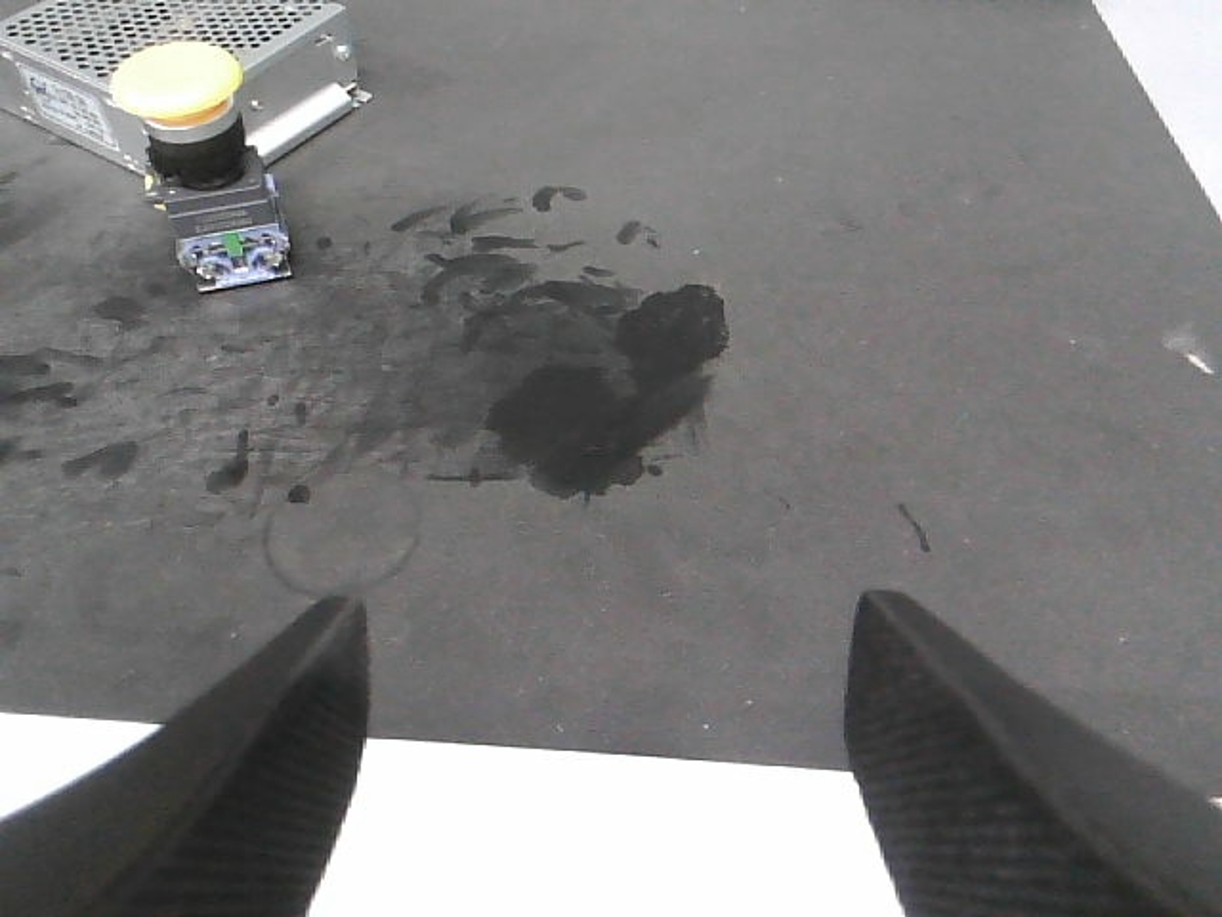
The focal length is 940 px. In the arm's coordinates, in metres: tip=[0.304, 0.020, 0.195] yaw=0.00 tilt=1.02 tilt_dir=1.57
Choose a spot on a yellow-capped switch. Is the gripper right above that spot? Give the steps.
Yellow-capped switch: at (174, 83)
Going straight down, the gripper lands at: (594, 854)
Gap right in the image ≈ -0.132 m
Gap up in the image ≈ 0.212 m
Image right, in the arm's axes = (cos(yaw), sin(yaw)) = (cos(0.00), sin(0.00)) = (1.000, 0.000)
Image up, in the arm's axes = (-sin(yaw), cos(yaw)) = (0.000, 1.000)
Move = gap right · image right + gap up · image up = -0.132 · (1.000, 0.000) + 0.212 · (0.000, 1.000) = (-0.132, 0.212) m
New position = tip + move = (0.304, 0.020) + (-0.132, 0.212) = (0.172, 0.232) m
Length of the move = √((-0.132)² + 0.212²) = 0.250 m
Lined up (within 0.02 m)? 0.250 ≥ 0.02, so no
